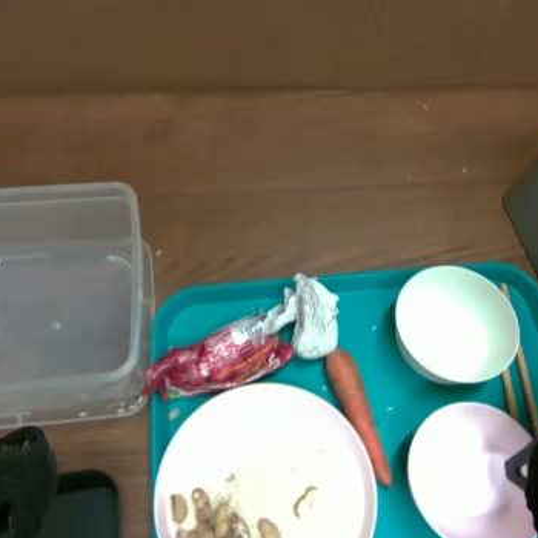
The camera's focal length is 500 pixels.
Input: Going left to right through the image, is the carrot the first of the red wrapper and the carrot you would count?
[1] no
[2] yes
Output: 1
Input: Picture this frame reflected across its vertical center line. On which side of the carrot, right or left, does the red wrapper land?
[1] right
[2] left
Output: 1
